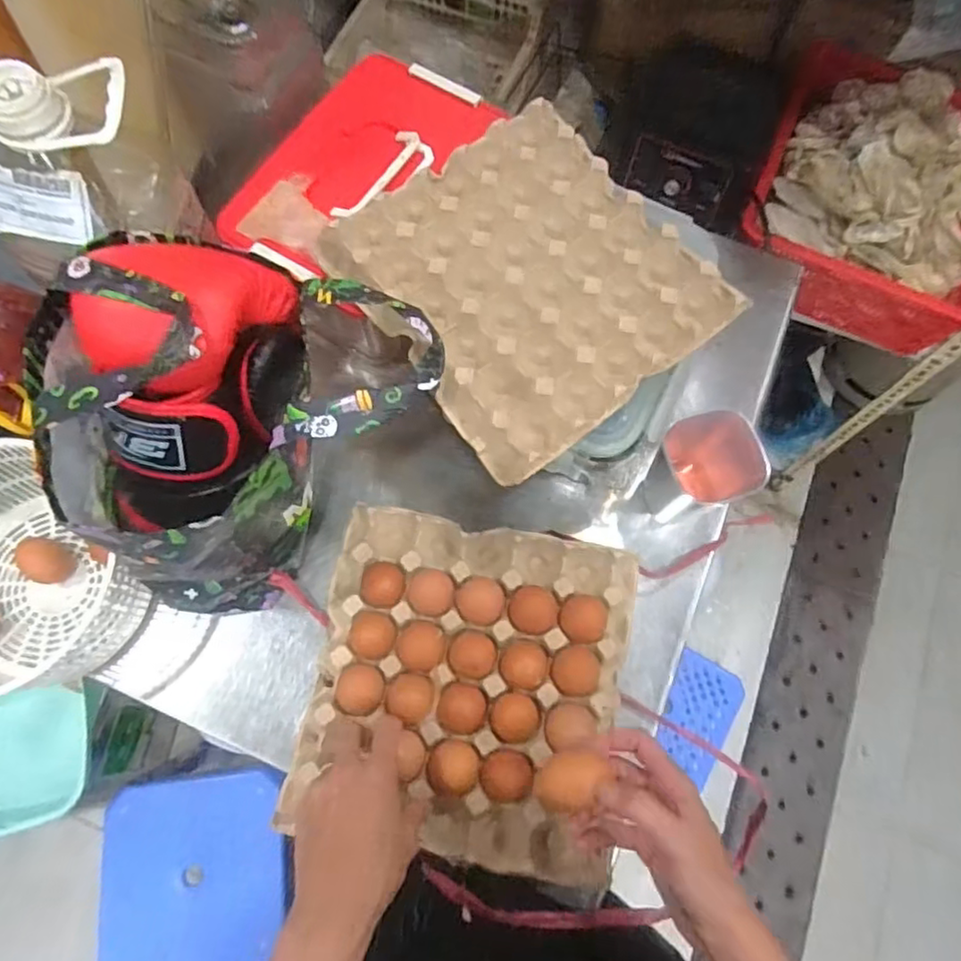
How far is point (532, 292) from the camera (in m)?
0.587
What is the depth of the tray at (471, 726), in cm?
59.8
